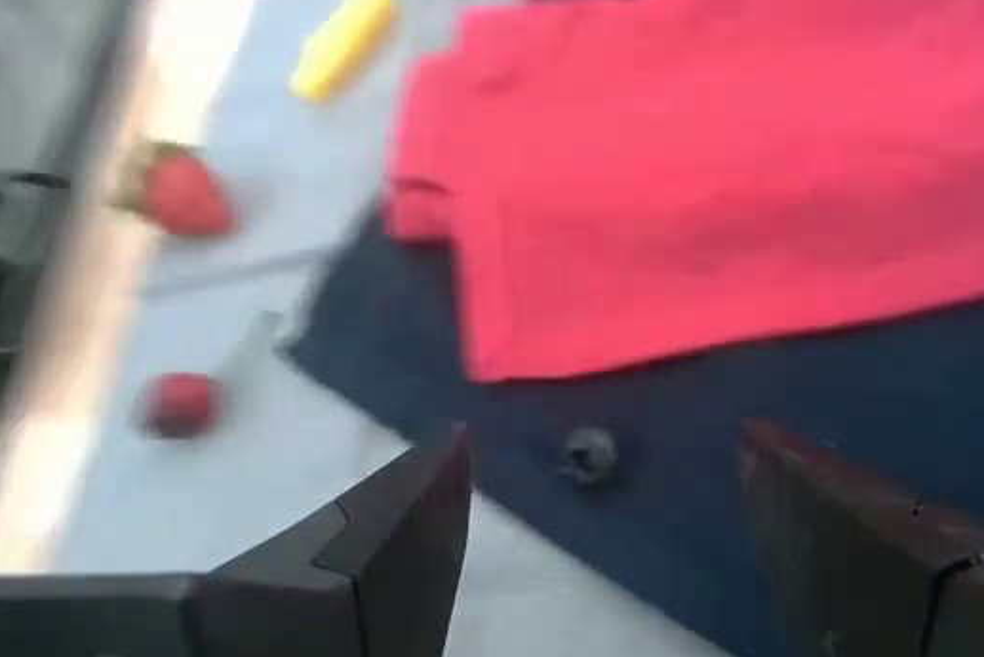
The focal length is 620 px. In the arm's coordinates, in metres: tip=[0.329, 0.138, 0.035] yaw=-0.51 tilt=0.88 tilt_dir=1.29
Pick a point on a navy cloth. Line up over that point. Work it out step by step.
Navy cloth: pixel (981, 398)
Spot straight below the gripper: (643, 506)
Offset right in the picture ~ 0.080 m
Offset up in the picture ~ 0.018 m
Picture right, in the arm's axes = (cos(yaw), sin(yaw)) = (cos(-0.51), sin(-0.51)) = (0.873, -0.488)
Picture up, in the arm's axes = (-sin(yaw), cos(yaw)) = (0.488, 0.873)
Move = offset right * picture right + offset up * picture up = 0.080 * (0.873, -0.488) + 0.018 * (0.488, 0.873) = (0.079, -0.023) m
New position = tip + move = (0.329, 0.138) + (0.079, -0.023) = (0.408, 0.115) m
Length of the move = sqrt(0.079**2 + (-0.023)**2) = 0.082 m
Already lined up (within 0.02 m)? 0.082 >= 0.02, so no
